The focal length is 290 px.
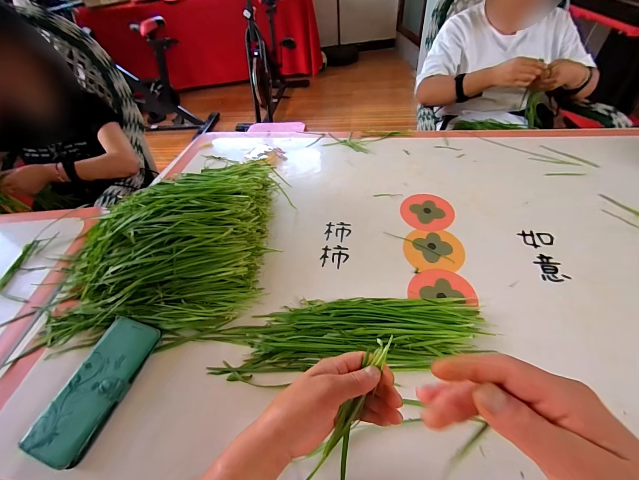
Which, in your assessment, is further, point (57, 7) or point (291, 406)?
point (57, 7)

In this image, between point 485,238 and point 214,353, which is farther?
point 485,238

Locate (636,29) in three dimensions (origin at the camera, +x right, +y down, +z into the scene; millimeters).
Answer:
(1370, -908, 1244)

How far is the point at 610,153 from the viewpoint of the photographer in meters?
0.576

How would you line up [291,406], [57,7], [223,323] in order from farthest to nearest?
[57,7] > [223,323] > [291,406]

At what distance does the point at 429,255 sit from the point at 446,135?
38.3 cm

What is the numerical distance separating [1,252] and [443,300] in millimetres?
938

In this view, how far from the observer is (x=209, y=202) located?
1.443ft

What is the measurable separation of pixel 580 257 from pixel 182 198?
61.6 cm

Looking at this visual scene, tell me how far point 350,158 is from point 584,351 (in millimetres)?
522

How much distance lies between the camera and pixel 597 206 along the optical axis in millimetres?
498

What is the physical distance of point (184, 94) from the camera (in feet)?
8.080

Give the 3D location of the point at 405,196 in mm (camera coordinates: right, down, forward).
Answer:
(169, -85, 564)

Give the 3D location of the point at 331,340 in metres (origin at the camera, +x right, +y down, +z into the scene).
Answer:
(0.016, 0.132, 0.379)

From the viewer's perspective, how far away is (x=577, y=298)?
1.330 ft

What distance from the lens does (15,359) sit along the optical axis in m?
0.405

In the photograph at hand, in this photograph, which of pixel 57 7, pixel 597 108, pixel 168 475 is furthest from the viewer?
pixel 57 7

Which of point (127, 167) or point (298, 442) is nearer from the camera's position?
point (298, 442)

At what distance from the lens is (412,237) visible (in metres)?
0.494

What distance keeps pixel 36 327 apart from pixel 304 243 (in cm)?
42.4

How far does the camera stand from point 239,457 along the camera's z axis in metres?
0.245

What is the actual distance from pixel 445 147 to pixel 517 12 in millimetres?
579

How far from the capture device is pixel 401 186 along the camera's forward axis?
589mm
